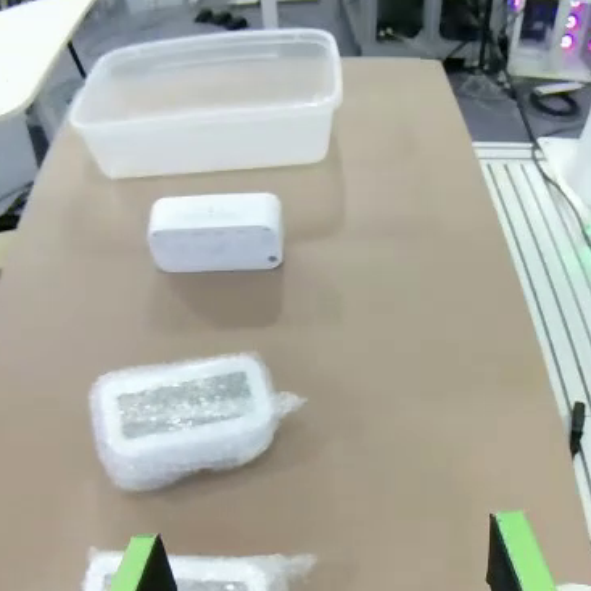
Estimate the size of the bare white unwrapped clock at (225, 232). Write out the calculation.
True size ~ 13.4 cm
Opposite edges: (148, 232), (282, 232)
Apparent size = 282 - 148 = 134 px
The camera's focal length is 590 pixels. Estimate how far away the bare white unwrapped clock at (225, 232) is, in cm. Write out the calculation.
Depth = focal length * true size / apparent size = 590 * 13.4 / 134 = 59.0 cm
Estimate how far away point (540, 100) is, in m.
2.295
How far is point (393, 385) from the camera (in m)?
0.540
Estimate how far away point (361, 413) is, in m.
0.525
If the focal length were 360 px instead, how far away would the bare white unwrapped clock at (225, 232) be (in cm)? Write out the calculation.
Depth = focal length * true size / apparent size = 360 * 13.4 / 134 = 36.0 cm
